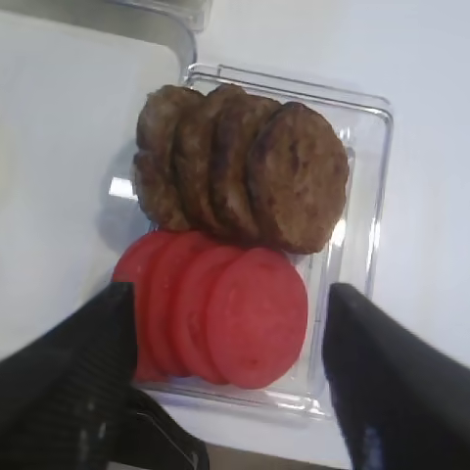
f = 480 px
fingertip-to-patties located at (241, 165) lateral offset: Right 0.6 centimeters
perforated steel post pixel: Perforated steel post not visible
